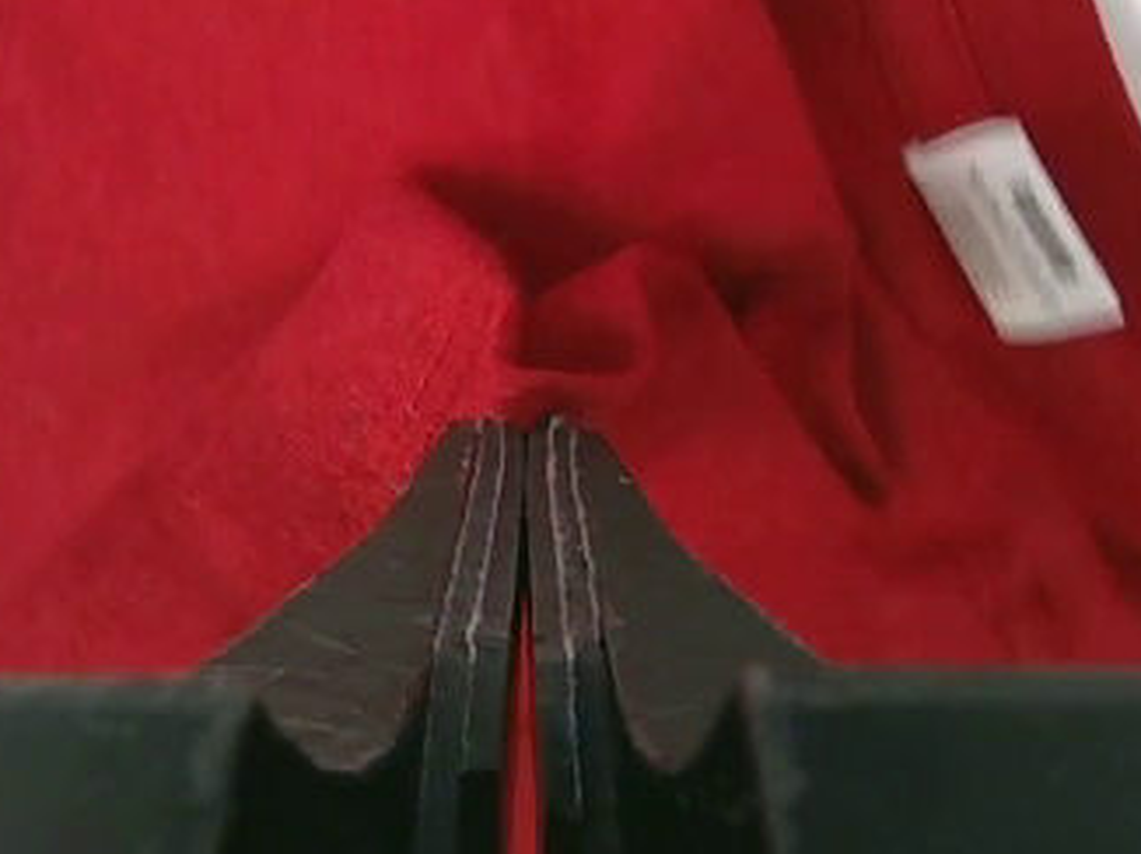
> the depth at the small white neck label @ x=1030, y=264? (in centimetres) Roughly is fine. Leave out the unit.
17
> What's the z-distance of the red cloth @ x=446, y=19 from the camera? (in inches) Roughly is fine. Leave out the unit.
7
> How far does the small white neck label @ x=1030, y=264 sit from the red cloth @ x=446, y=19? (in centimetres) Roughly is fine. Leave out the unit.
8
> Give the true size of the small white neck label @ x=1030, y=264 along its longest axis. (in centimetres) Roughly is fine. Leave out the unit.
3
